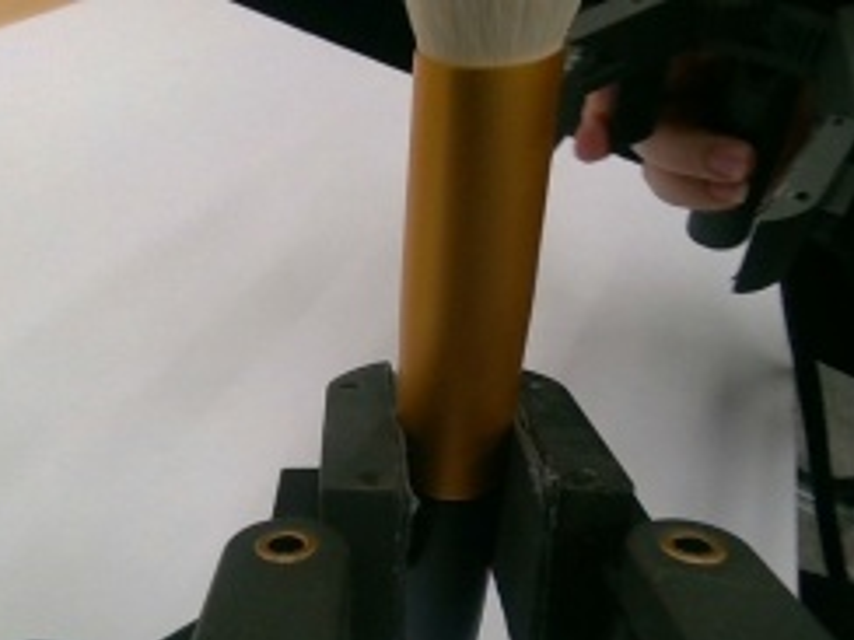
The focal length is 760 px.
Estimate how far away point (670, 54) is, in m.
0.219
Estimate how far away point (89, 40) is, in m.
0.463
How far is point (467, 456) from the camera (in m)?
0.092
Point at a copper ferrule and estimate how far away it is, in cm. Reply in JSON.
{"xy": [484, 106], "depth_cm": 7.4}
